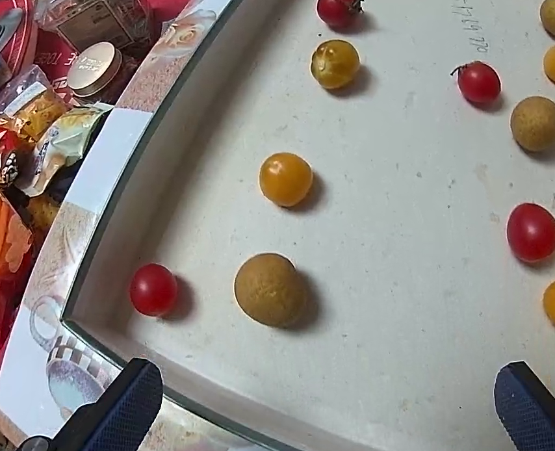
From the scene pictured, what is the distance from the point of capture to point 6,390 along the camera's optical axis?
17.4 centimetres

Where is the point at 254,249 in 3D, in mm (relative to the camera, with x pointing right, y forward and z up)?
(-10, 169, -10)

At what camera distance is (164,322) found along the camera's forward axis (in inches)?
6.61

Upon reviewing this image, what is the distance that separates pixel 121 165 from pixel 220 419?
0.143 metres

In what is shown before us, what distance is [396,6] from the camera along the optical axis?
0.198m

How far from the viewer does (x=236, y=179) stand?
181 mm

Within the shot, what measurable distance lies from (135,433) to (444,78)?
19.3cm

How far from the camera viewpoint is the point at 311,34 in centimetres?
20.2

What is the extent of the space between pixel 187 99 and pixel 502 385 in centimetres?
16.9

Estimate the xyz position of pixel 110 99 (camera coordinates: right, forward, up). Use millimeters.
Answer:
(-199, 428, 148)

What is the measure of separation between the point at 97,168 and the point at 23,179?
0.245m

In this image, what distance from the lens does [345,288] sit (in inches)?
6.11

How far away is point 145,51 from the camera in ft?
1.604

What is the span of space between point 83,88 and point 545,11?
445 millimetres

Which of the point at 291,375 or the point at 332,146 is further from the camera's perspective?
the point at 332,146

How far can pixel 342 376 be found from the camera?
14.5cm

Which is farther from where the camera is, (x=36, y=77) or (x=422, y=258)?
(x=36, y=77)

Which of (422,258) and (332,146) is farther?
(332,146)

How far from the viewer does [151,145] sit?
0.543 ft

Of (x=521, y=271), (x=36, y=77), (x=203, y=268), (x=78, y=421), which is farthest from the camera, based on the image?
(x=36, y=77)

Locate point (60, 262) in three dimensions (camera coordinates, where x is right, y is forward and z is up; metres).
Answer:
(-0.117, 0.192, -0.018)

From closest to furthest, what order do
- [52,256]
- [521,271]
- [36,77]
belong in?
[521,271], [52,256], [36,77]

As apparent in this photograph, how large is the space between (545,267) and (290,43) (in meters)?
0.169
